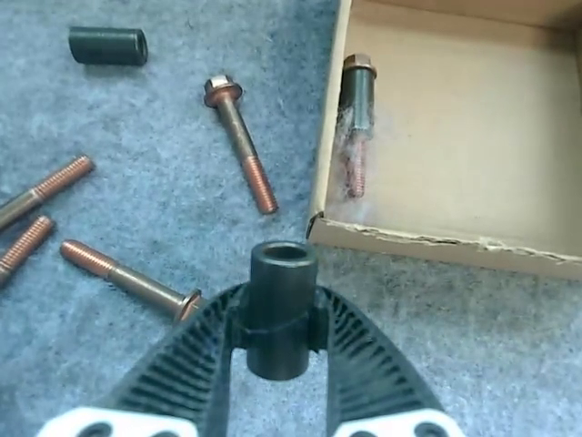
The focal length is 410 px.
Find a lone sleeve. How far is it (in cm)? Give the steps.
Pixel: (106, 46)
Edge pixels: (107, 64), (108, 28)
Size in the image = √((108 - 107)² + (64 - 28)²) = 36 px
Actual size ≈ 1.8 cm
Depth = focal length · actual size / size in the image = 410 · 1.8 / 36 = 20.5 cm
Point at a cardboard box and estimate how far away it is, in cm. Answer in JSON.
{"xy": [410, 242], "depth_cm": 16.4}
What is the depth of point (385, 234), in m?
0.162
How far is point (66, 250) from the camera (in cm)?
19.1
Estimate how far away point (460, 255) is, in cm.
18.2
